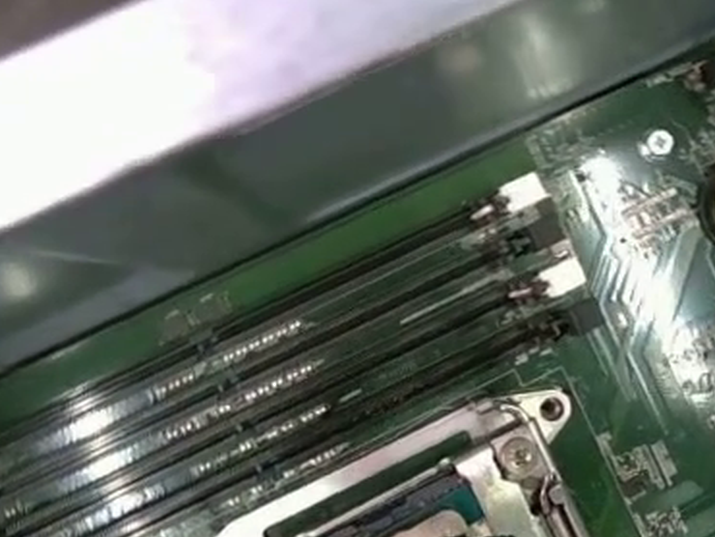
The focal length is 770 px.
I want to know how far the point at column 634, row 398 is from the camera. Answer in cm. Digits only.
18.1
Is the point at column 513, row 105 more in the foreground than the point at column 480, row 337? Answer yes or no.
Yes.
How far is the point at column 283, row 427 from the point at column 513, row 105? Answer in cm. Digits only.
8.9
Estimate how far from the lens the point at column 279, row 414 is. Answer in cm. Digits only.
17.9
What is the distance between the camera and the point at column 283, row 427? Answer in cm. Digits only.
17.9
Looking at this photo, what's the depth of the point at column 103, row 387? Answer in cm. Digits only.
17.9
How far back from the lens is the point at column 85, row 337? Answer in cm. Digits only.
18.1
